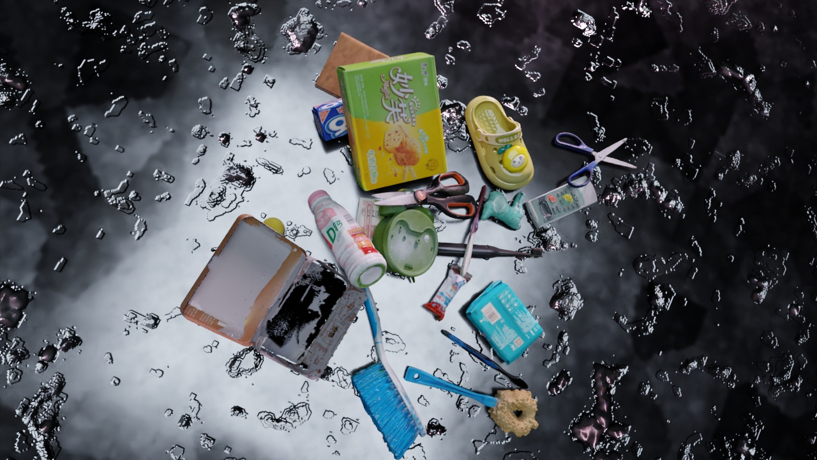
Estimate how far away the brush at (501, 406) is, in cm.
104.6
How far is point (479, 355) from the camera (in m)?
1.060
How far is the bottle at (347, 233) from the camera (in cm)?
99.4
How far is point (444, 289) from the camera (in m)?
1.049
